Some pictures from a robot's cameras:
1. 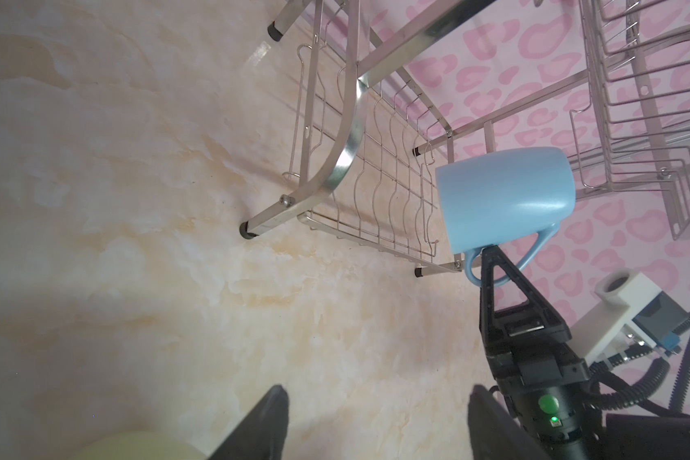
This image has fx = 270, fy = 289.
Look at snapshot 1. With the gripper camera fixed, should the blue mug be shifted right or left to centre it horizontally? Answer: Left.
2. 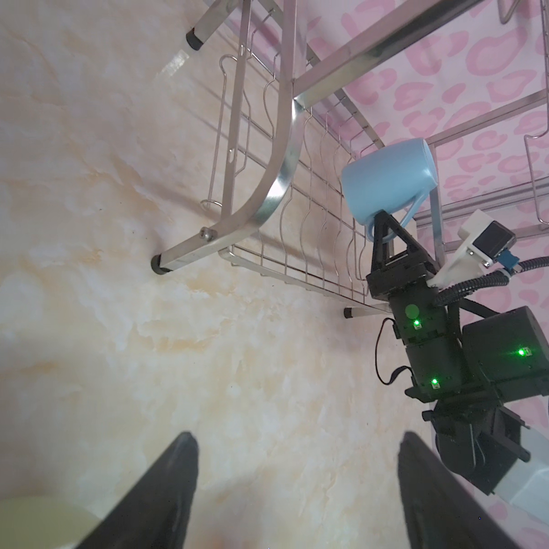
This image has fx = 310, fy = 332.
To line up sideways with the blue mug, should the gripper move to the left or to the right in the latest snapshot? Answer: Right.
